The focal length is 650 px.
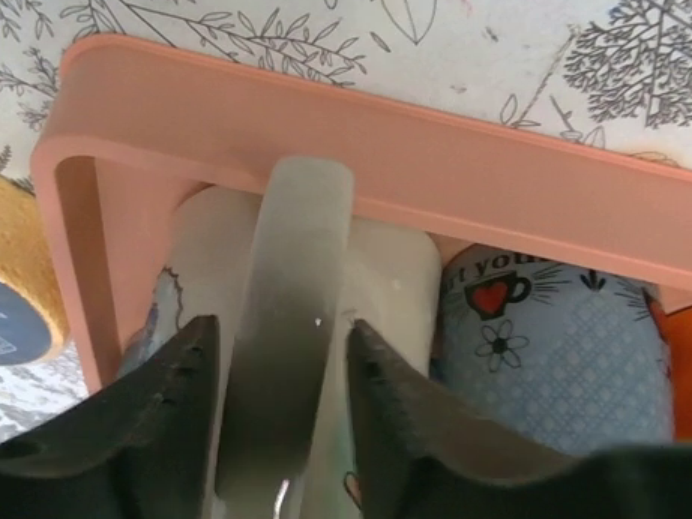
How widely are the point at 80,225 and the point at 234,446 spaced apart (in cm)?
11.4

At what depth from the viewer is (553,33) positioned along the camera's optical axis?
167 millimetres

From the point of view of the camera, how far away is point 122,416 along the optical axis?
83 millimetres

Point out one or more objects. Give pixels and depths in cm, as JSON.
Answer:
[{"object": "blue patterned mug", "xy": [551, 344], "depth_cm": 18.1}, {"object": "pale mug", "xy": [213, 254], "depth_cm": 17.6}, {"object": "pink tray", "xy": [551, 179], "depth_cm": 18.9}, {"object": "grey handle", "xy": [288, 269], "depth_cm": 13.0}]

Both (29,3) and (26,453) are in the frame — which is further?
(29,3)

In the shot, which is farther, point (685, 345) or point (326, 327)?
point (685, 345)

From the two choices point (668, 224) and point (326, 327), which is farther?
point (668, 224)

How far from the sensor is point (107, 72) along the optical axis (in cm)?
16.9

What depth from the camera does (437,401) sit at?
95mm

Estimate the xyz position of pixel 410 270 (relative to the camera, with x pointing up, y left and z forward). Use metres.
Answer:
(-0.003, -0.018, 0.190)

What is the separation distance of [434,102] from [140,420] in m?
0.135

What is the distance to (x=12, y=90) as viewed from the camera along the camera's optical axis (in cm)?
19.6

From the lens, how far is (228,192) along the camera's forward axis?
7.28 inches

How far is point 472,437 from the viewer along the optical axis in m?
0.080

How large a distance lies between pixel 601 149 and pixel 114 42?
5.70 inches

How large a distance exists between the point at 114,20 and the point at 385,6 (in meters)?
0.074

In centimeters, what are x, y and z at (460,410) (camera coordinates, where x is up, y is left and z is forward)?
(-2.1, -1.6, 9.2)

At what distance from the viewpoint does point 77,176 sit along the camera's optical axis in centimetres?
18.5
